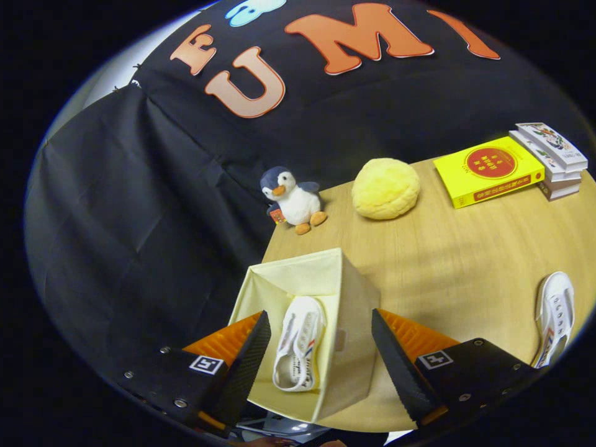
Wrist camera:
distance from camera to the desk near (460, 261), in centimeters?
27.3cm
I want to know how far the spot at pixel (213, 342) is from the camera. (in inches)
3.7in
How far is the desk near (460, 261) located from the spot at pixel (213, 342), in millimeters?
384mm
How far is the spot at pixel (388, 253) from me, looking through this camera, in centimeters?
38.6cm
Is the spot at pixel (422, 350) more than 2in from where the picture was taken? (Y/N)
Y
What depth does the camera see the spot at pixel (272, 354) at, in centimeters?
32.6cm
